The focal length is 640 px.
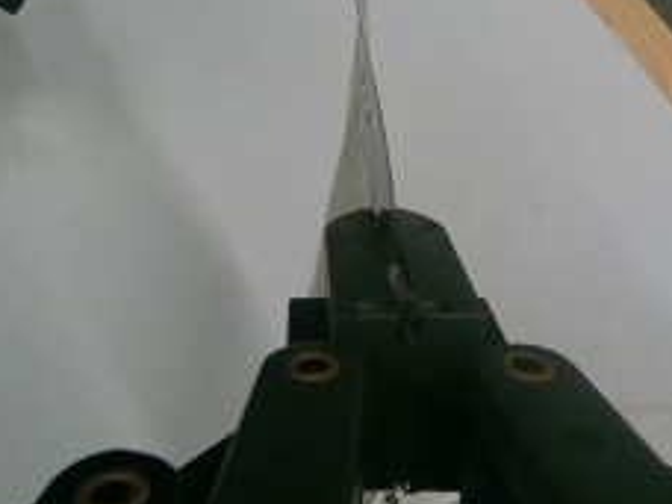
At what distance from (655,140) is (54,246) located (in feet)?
1.255

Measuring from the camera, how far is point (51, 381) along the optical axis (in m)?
0.341

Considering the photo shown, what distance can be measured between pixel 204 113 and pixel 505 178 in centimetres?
19.5

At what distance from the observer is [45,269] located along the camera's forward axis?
361 millimetres

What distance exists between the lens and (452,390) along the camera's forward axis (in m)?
0.083

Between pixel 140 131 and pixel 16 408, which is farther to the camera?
pixel 140 131

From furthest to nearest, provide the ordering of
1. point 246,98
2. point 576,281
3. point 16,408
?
1. point 246,98
2. point 576,281
3. point 16,408

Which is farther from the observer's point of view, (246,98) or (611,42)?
(611,42)

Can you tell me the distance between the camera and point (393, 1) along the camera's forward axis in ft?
1.469

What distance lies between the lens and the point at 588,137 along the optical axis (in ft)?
1.368

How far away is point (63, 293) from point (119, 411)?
2.93 inches

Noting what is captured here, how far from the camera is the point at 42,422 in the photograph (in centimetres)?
33.3

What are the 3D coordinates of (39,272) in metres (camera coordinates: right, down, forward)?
(-0.168, 0.012, 0.360)

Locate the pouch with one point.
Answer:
[361,125]

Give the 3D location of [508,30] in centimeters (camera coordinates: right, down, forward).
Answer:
(12.1, -15.5, 44.5)

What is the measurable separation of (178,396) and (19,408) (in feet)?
0.271

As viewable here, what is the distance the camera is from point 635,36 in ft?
1.531

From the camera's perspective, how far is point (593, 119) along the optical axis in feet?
1.385
